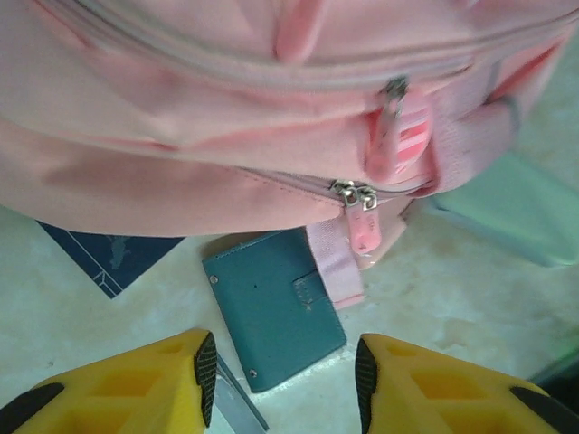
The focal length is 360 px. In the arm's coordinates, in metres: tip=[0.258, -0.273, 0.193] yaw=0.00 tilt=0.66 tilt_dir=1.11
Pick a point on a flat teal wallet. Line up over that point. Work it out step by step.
Flat teal wallet: at (271, 316)
Spot straight below the gripper: (207, 294)
Offset right in the picture ~ 0.045 m
Offset up in the picture ~ -0.016 m
Picture right, in the arm's axes = (cos(yaw), sin(yaw)) = (cos(0.00), sin(0.00)) = (1.000, 0.000)
Picture up, in the arm's axes = (-sin(yaw), cos(yaw)) = (0.000, 1.000)
Move = offset right * picture right + offset up * picture up = 0.045 * (1.000, 0.000) + (-0.016) * (0.000, 1.000) = (0.045, -0.016) m
Target = tip + move = (0.258, -0.273) + (0.045, -0.016) = (0.303, -0.289) m
Length of the move = sqrt(0.045**2 + (-0.016)**2) = 0.048 m
Lined up already (within 0.02 m)? 0.048 >= 0.02, so no
